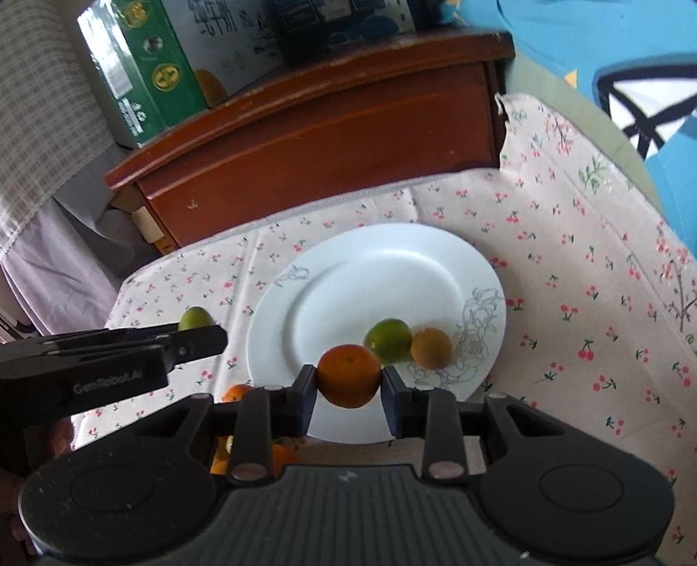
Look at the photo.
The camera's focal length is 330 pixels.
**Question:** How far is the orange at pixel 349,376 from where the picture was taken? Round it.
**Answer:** Close to 13 centimetres.

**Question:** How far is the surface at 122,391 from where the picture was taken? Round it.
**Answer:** Close to 10 centimetres.

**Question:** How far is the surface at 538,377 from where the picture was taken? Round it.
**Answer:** Close to 19 centimetres.

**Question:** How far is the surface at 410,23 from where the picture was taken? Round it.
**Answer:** Close to 38 centimetres.

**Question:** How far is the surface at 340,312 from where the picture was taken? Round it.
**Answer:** Close to 28 centimetres.

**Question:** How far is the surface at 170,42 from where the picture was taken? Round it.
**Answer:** Close to 23 centimetres.

